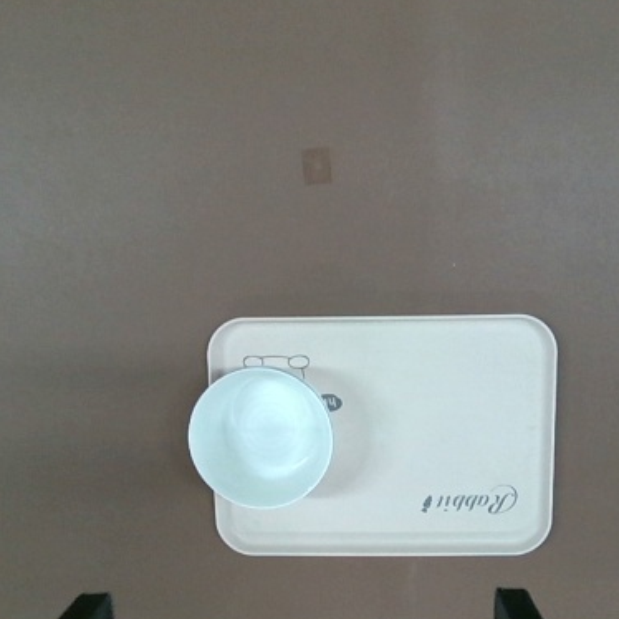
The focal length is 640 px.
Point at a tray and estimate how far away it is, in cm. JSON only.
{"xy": [439, 403], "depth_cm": 57.2}
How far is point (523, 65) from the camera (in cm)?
52.9
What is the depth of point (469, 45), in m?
0.528
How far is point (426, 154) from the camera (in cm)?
54.3
